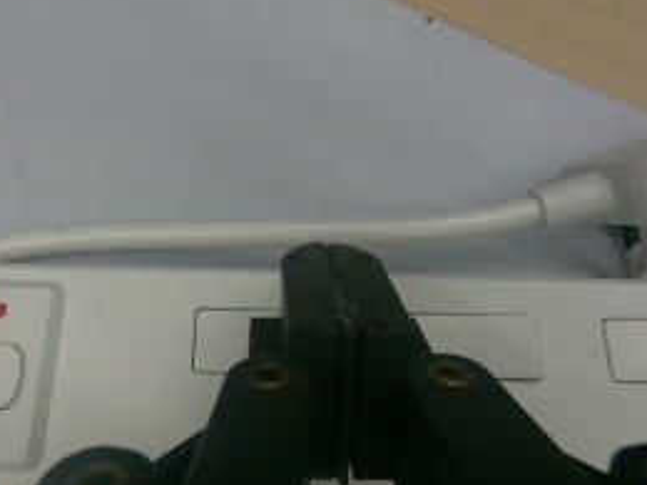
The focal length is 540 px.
Find the distance between the power strip at pixel 128,322 and the camera. Answer in millimeters. Format: JSON -> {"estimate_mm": 113}
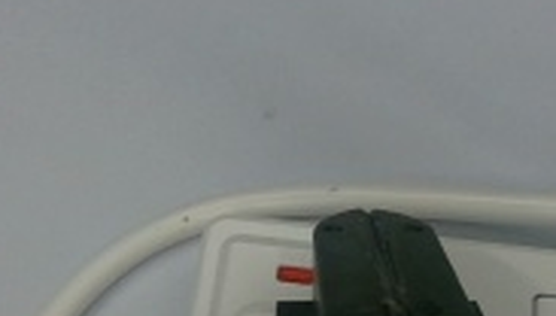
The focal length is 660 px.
Find the distance between the point at 132,168 and the camera. Answer in millimeters. Format: JSON -> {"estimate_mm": 163}
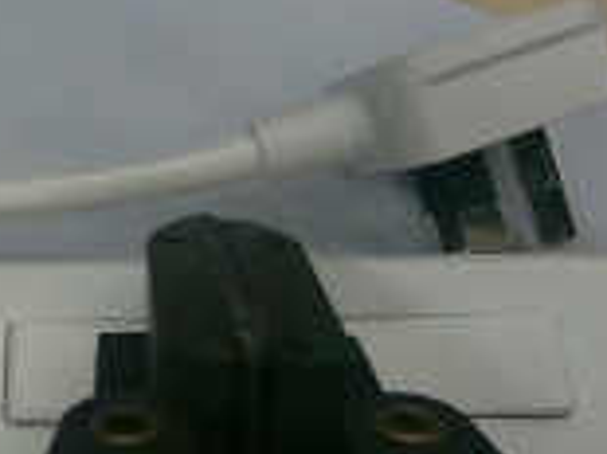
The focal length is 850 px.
Find the distance between the plug at pixel 487,95 and the camera. Answer in millimeters. Format: JSON -> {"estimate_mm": 126}
